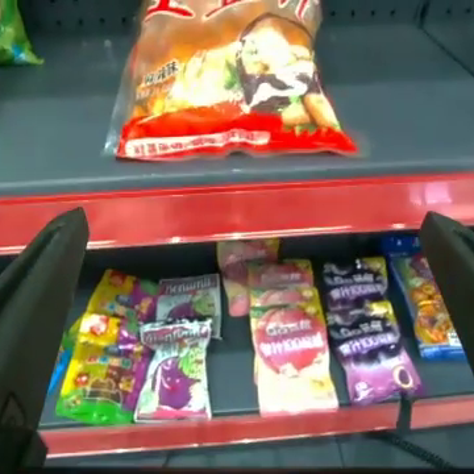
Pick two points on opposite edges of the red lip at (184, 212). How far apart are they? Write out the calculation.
Physical span ≈ 3.7 cm
Opposite edges: (183, 188), (186, 240)
Span in the image = √((186 - 183)² + (240 - 188)²) = 52 px
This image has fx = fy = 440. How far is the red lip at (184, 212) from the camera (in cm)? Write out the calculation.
Distance from the camera = focal length × physical span / span in the image = 440 × 3.7 / 52 = 31.3 cm
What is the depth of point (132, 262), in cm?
76.8
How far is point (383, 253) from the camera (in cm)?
76.0
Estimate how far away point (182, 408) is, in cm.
58.9
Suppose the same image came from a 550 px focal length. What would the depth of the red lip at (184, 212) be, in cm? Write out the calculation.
Distance from the camera = focal length × physical span / span in the image = 550 × 3.7 / 52 = 39.1 cm
